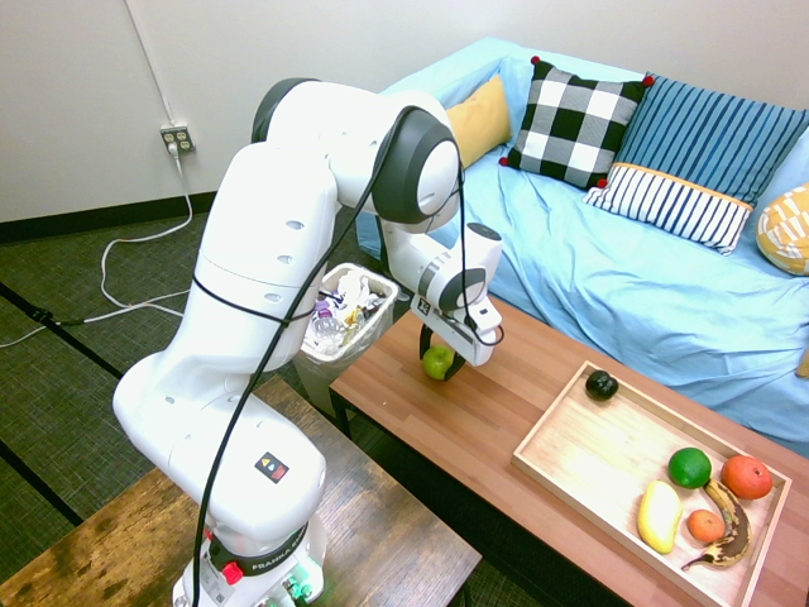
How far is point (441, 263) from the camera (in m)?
0.835
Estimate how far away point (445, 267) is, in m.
0.830
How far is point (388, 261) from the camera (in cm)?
86.5
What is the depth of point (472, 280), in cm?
82.9
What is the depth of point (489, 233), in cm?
87.7
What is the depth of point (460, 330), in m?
0.988
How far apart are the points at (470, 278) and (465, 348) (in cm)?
20.6
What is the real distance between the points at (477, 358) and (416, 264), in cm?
24.5
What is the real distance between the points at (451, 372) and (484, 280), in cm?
27.3
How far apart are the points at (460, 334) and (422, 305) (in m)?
0.107
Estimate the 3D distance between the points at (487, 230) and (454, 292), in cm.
14.4
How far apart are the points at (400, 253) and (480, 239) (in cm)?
14.0
